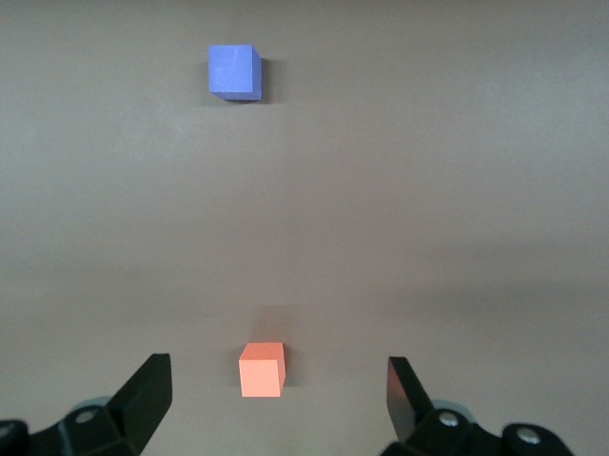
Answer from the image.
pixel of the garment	not in this picture
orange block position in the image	<262, 369>
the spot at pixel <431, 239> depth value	0.568 metres
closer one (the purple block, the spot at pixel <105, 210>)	the purple block
